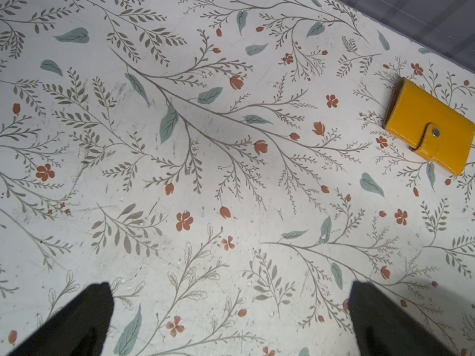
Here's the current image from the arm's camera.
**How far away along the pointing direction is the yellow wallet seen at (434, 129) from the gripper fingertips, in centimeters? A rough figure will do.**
21

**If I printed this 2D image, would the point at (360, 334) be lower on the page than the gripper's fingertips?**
yes

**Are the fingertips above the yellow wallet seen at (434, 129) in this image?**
no

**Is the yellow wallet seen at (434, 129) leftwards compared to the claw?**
no

